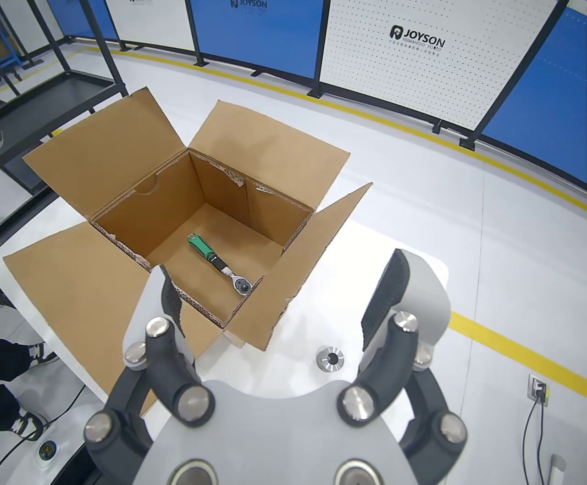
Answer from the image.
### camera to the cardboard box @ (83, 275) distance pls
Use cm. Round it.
29cm

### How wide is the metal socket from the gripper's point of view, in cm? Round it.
5cm

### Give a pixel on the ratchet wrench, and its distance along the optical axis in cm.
(219, 262), 47cm

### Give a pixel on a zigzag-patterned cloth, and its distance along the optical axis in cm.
not visible

